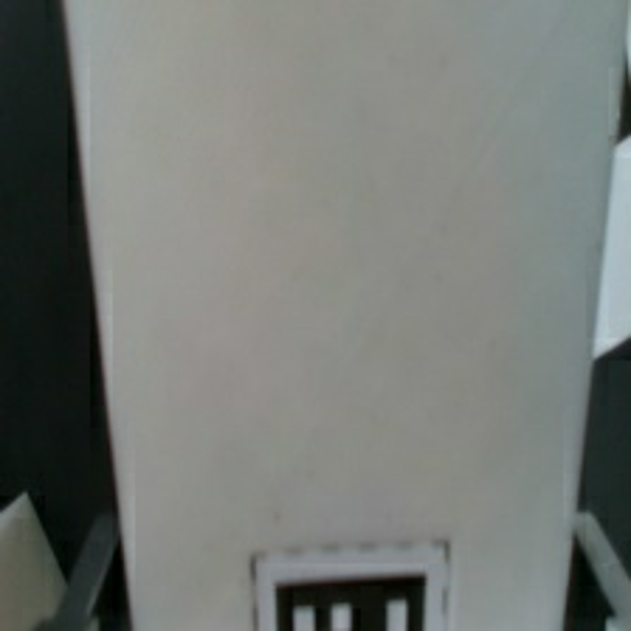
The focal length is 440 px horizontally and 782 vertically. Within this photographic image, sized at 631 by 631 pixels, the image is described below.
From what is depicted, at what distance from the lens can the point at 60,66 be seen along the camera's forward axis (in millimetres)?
188

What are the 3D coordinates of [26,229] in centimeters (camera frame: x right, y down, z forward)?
(-13.2, -2.0, 20.1)

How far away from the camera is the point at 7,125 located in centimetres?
19.3

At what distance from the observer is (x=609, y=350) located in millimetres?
205

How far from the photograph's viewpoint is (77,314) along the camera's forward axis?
0.21 m

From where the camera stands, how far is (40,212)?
0.20 meters

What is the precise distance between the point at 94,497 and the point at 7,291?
68mm

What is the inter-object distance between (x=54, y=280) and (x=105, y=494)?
64 millimetres

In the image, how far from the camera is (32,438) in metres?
0.22

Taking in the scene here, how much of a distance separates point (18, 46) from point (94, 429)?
3.99 inches

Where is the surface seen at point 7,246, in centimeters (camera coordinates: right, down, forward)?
(-14.2, -1.6, 20.2)

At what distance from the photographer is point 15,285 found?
20.5 cm

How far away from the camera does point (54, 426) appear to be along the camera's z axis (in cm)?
21.7

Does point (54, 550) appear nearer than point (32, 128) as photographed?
No

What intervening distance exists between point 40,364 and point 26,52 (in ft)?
0.26

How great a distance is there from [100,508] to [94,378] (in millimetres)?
40

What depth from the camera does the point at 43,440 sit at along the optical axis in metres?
0.22

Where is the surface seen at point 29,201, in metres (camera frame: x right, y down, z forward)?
(-0.129, -0.027, 0.198)
